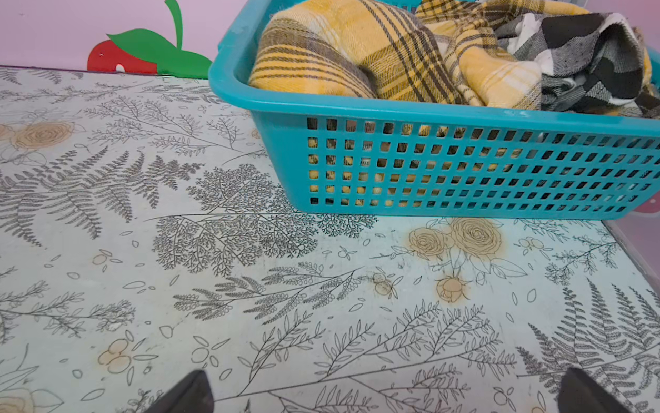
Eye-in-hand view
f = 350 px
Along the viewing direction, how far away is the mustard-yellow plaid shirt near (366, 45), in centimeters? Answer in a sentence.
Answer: The mustard-yellow plaid shirt near (366, 45) appears at a camera distance of 24.1 cm.
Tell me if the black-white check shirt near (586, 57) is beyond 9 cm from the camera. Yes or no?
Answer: Yes
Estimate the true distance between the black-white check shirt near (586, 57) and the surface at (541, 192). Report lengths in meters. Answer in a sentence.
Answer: Measured in 3D, the distance from the black-white check shirt near (586, 57) to the surface at (541, 192) is 0.091 m.
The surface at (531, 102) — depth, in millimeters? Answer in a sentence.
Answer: Relative to the camera, the surface at (531, 102) sits at a depth of 207 mm.
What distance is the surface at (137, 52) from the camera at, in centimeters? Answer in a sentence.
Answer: The surface at (137, 52) lies at roughly 46.2 cm from the camera.
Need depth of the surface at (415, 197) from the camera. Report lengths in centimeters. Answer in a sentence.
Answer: In this image, the depth of the surface at (415, 197) is roughly 25.2 cm.
